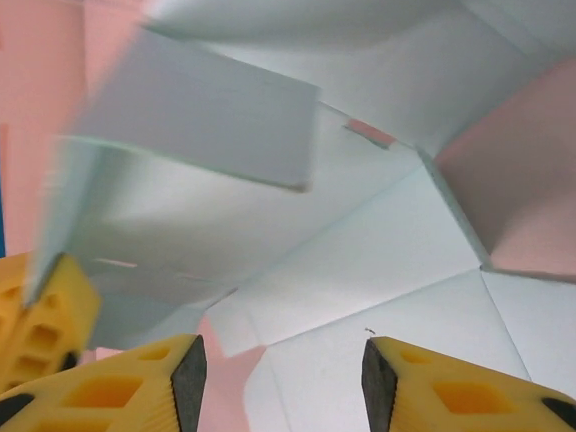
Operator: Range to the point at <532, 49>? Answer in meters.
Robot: 0.114 m
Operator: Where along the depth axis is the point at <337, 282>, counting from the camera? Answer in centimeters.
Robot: 18.6 cm
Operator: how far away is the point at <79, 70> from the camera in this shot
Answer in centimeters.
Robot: 68.0 cm
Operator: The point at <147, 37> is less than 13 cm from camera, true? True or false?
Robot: true
